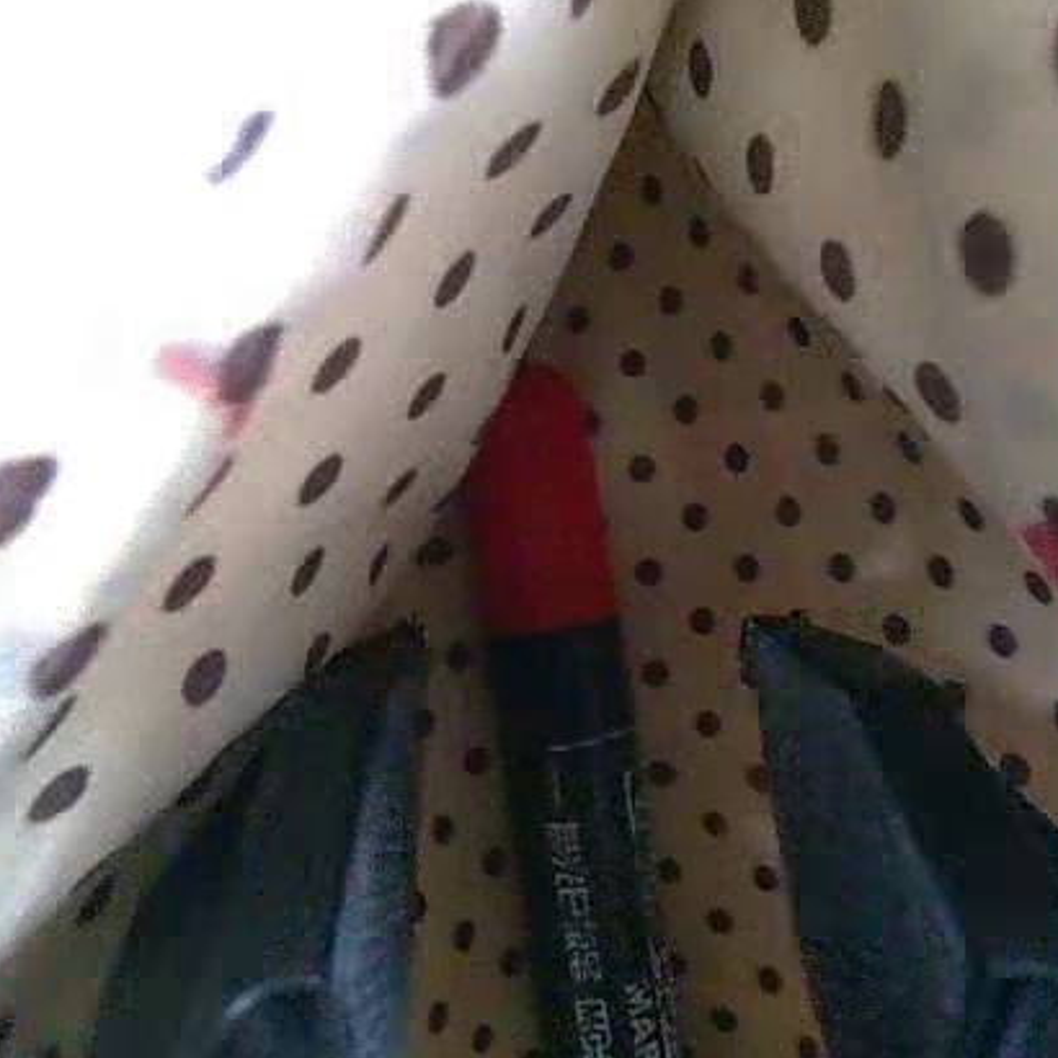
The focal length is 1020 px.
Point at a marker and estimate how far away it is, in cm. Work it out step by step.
Location: (548, 605)
Endpoints: (506, 790), (636, 771)
Apparent size = √((636 − 506)² + (790 − 771)²) = 131 px
True size ≈ 1.6 cm
Depth = focal length × true size / apparent size = 1020 × 1.6 / 131 = 12.5 cm
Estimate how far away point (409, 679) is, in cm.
8.0
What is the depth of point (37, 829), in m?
0.070
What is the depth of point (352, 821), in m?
0.068
